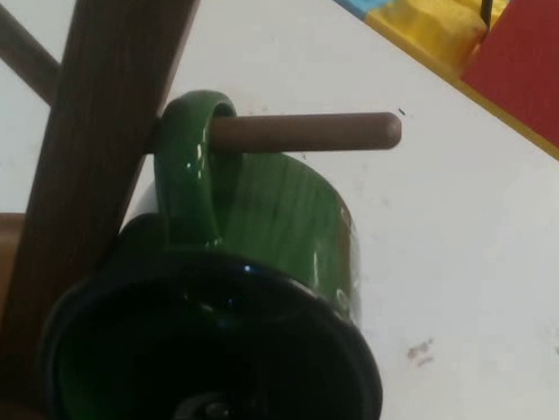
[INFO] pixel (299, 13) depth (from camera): 58.8 cm
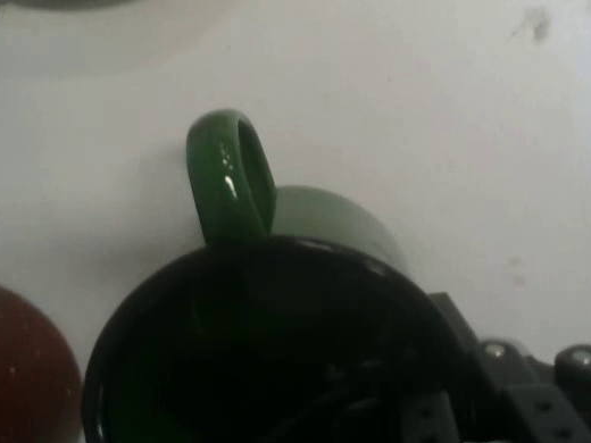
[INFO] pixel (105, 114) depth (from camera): 23.4 cm
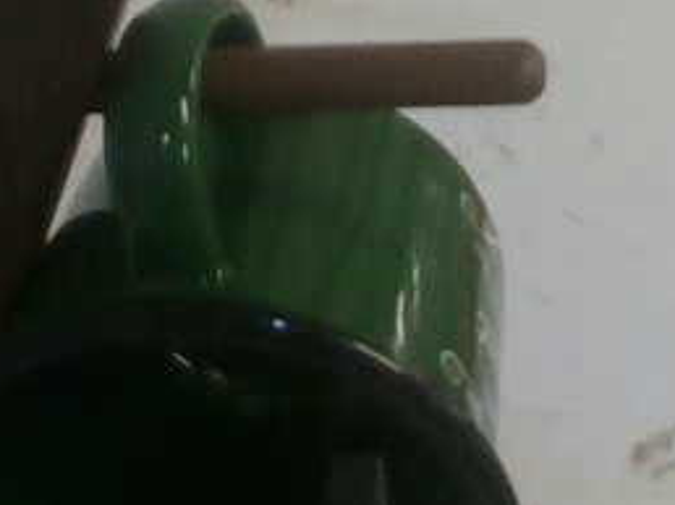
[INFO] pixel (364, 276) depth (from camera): 22.8 cm
